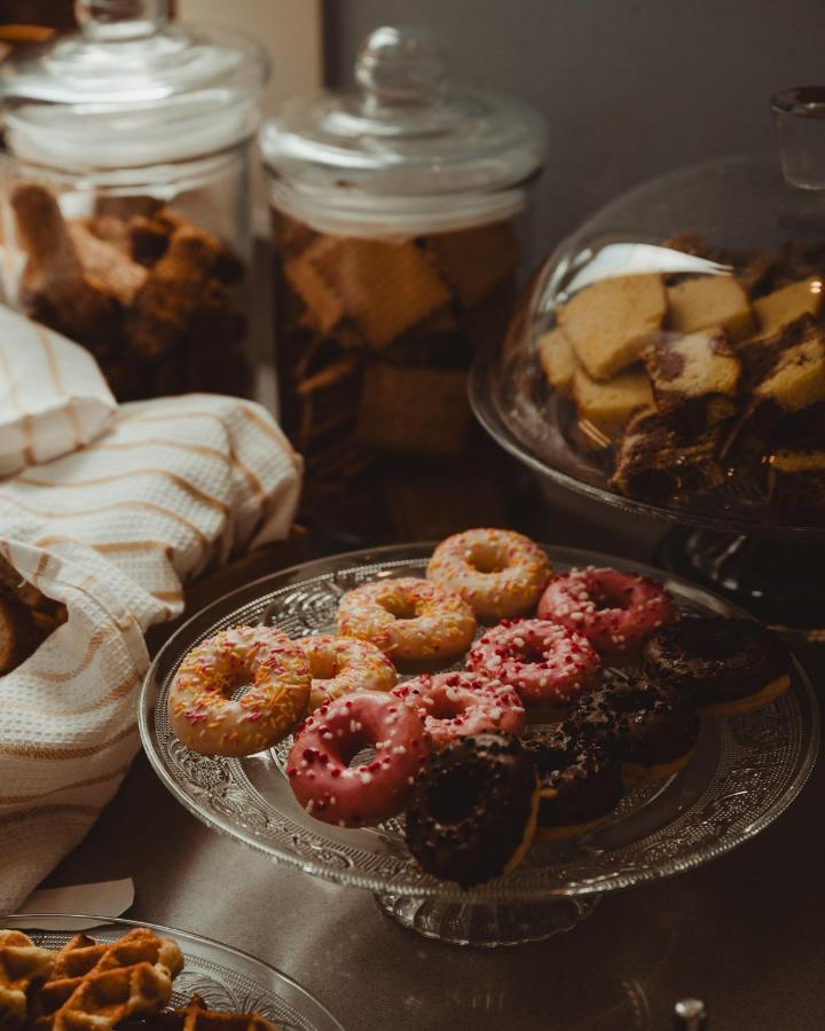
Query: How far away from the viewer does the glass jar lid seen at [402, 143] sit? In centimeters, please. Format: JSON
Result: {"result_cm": 118.1}
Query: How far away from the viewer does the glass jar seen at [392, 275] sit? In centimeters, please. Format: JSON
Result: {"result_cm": 117.2}
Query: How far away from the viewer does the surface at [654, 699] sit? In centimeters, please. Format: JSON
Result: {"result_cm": 94.8}
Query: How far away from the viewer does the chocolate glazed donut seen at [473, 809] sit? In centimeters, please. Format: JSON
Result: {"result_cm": 86.8}
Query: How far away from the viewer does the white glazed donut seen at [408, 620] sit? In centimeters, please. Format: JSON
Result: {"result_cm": 101.8}
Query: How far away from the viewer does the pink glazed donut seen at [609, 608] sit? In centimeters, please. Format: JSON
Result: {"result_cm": 103.4}
